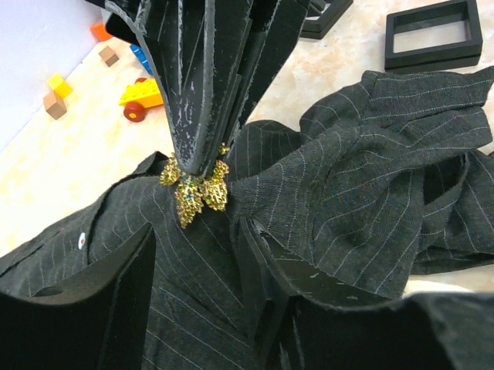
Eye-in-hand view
Operator: Suppose the picture is rotated 360 degrees. Which side of the gripper would the yellow toy car then be on, right or left?
Robot: left
Operator: Which vertical edge of the frame is the closest one to the black square box located at [458, 54], right or left?
Robot: right
Operator: In a depth map from this camera where larger values mean farther, would the yellow toy car have a smaller value than the brooch?
Robot: no
Operator: In a nearest-first ordering of the yellow toy car and the brooch by distance from the camera, would placing the brooch second be wrong or correct?
Robot: wrong
